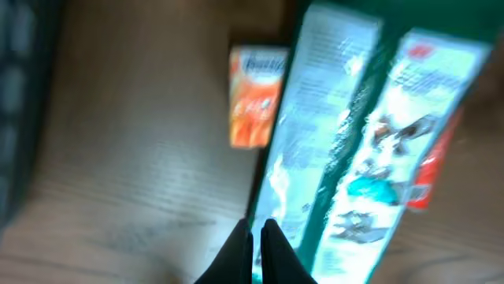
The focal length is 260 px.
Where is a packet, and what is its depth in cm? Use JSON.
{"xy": [257, 62], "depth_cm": 19.3}
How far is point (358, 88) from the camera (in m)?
0.190
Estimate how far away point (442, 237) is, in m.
0.292
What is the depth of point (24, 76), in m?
0.159
